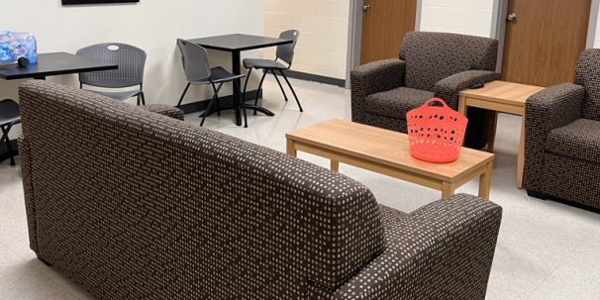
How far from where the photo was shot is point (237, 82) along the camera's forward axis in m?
5.40

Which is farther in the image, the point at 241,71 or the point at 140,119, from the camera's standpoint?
the point at 241,71

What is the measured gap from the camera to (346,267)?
151 centimetres

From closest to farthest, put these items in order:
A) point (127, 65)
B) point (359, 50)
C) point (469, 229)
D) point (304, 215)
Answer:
point (304, 215)
point (469, 229)
point (127, 65)
point (359, 50)

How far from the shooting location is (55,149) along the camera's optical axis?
236 cm

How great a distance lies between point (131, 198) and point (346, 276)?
87cm

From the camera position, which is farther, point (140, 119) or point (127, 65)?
point (127, 65)

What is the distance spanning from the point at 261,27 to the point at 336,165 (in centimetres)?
279

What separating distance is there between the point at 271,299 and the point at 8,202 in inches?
98.7

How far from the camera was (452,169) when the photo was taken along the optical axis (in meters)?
2.90

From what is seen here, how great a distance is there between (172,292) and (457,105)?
289 cm

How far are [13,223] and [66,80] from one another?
1766 mm

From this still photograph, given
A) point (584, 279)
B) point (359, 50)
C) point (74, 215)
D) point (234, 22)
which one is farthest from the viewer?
point (359, 50)

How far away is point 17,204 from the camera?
3544 mm

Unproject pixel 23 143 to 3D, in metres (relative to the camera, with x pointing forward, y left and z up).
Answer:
(2.56, 1.17, 0.03)

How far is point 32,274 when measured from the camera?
2.75 meters

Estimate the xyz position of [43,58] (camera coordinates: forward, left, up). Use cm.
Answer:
(424, 179, 64)

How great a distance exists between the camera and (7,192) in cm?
371

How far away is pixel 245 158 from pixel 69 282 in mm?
1489

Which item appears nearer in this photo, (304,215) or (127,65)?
(304,215)

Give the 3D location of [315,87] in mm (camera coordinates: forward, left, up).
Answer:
(7274, -181, 739)

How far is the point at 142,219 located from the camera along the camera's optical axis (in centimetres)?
203

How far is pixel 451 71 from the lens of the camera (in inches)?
189
